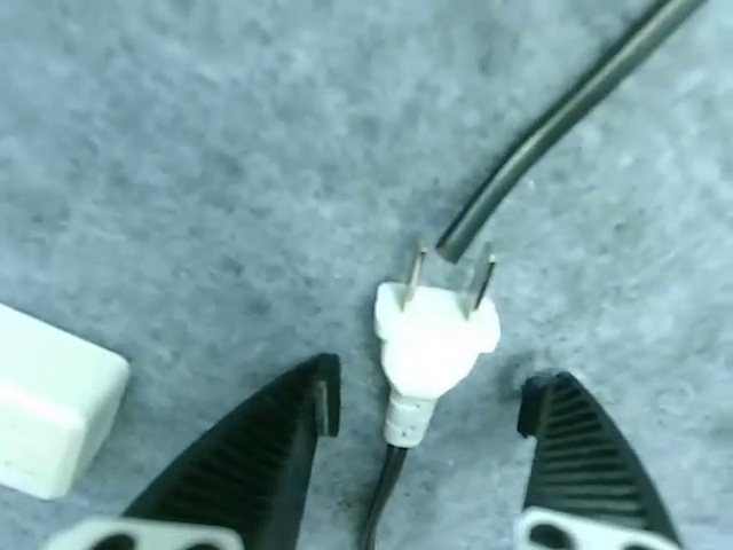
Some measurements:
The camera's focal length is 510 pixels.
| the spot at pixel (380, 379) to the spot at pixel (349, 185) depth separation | 2.3 cm |
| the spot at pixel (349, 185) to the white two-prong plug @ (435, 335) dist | 3.2 cm |
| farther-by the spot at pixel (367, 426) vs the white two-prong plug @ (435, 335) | 2.4 cm |
